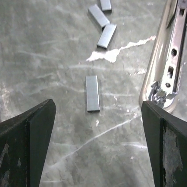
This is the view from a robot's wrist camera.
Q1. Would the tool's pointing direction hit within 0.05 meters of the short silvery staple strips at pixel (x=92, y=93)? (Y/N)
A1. Y

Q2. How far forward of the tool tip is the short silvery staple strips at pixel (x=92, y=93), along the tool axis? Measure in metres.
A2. 0.033 meters

